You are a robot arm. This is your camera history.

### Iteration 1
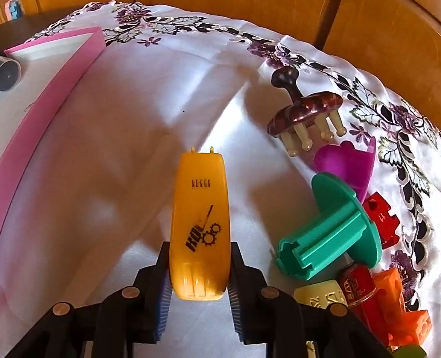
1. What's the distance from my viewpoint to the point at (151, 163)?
About 0.156 m.

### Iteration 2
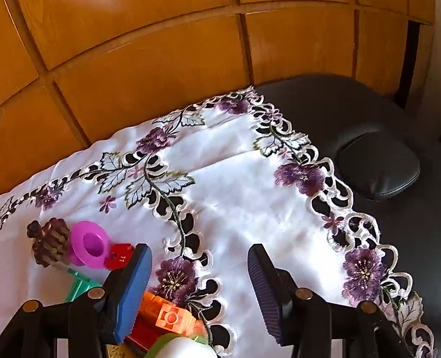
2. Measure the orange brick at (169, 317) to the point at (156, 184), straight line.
About 0.183 m.
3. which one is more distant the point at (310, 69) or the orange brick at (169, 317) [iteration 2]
The point at (310, 69).
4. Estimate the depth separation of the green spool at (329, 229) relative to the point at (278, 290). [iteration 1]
About 0.043 m.
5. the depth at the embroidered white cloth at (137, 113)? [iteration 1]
About 0.178 m.
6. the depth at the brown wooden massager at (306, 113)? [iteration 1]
About 0.145 m.
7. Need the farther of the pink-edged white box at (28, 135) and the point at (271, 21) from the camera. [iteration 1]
The point at (271, 21).
